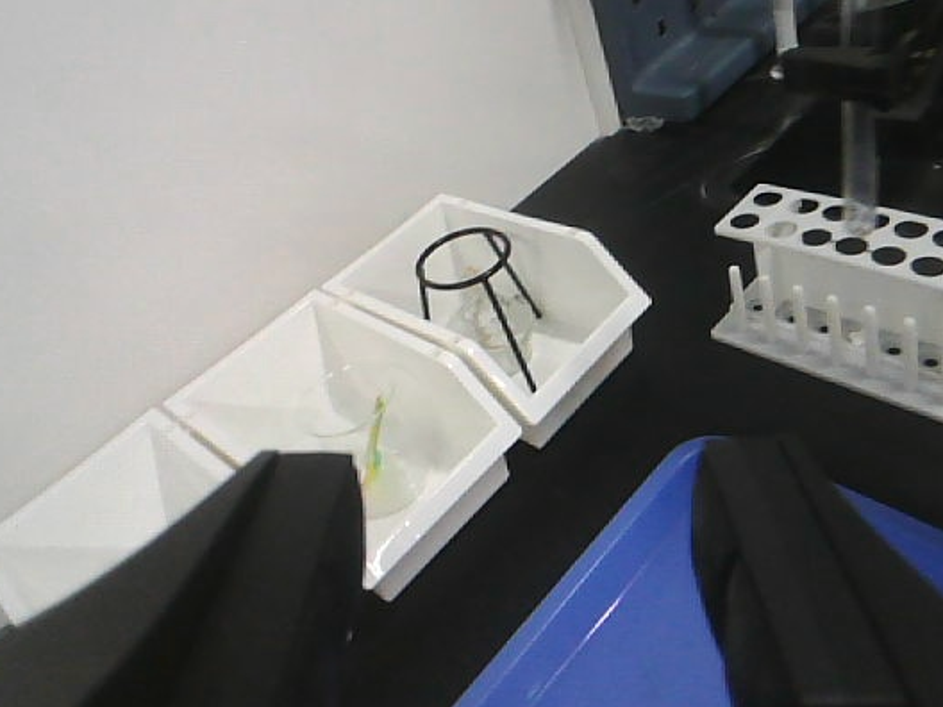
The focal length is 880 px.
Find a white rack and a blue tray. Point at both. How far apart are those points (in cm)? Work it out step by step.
White rack: at (877, 313), depth ≈ 65.3 cm
Blue tray: at (615, 659), depth ≈ 54.5 cm
Gap across the image ≈ 29.1 cm
Depth gap = 65.3 − 54.5 = 10.8 cm
Straight-line distance = √(gap across the image² + depth gap²) = √(29.1² + 10.8²) = 31.0 cm
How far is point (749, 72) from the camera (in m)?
1.09
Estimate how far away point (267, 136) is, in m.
0.77
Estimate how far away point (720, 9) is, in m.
1.16
